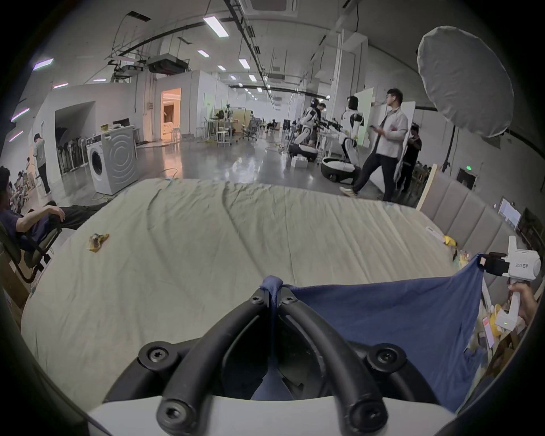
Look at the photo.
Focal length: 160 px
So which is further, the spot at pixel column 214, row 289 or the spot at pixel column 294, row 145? spot at pixel column 294, row 145
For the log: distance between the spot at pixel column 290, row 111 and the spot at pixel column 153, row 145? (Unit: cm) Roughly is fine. 555
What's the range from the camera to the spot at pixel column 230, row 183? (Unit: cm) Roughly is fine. 82
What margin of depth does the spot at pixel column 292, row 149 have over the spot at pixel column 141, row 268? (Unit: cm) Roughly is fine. 322
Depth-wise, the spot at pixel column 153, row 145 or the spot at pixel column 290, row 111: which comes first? spot at pixel column 153, row 145
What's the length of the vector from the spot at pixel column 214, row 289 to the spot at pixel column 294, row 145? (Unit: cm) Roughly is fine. 380
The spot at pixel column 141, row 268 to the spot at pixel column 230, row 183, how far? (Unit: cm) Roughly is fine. 61
